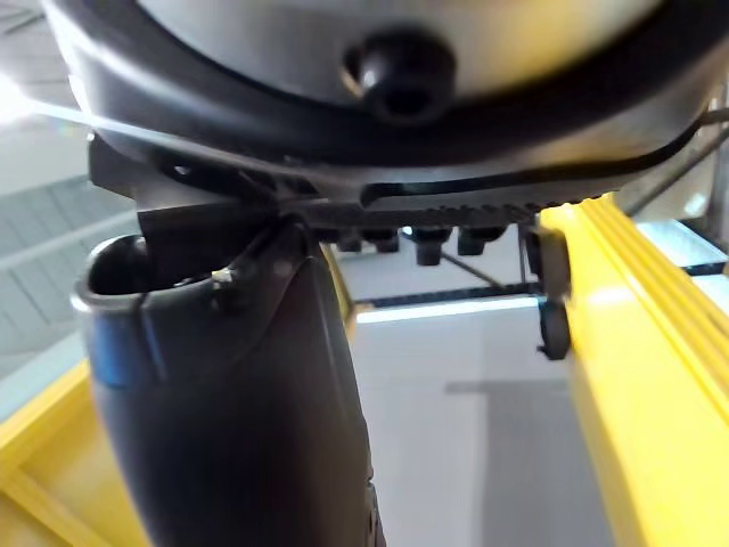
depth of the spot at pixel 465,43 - 2 in
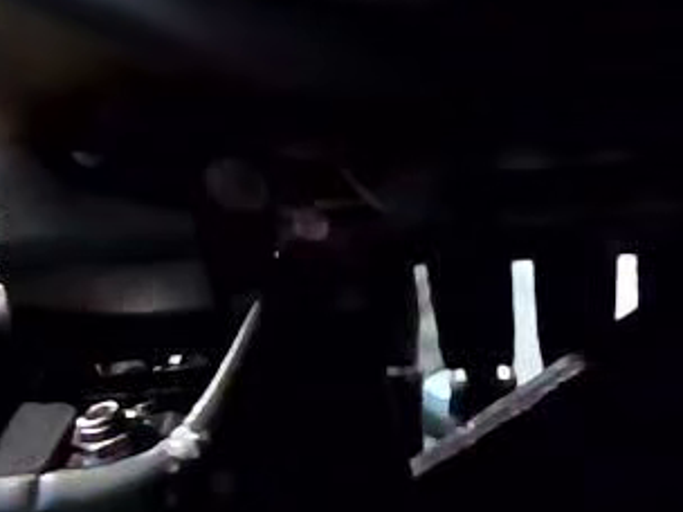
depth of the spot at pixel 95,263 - 3 in
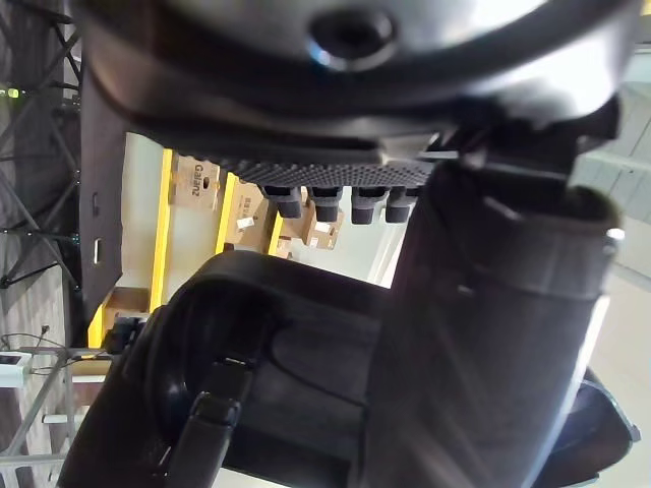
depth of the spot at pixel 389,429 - 3 in
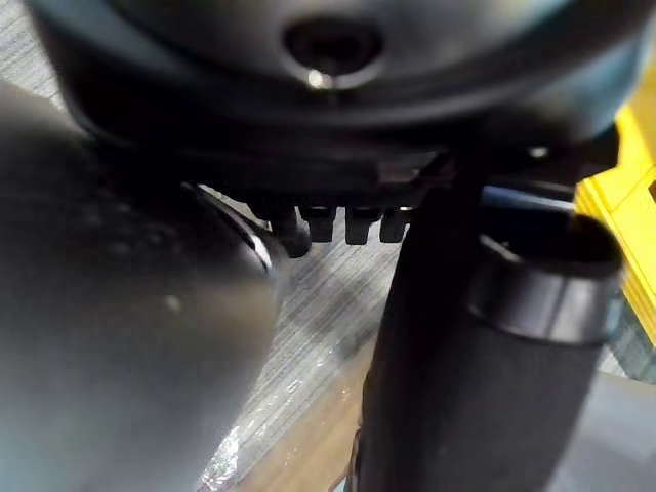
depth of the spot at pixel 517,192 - 2 in
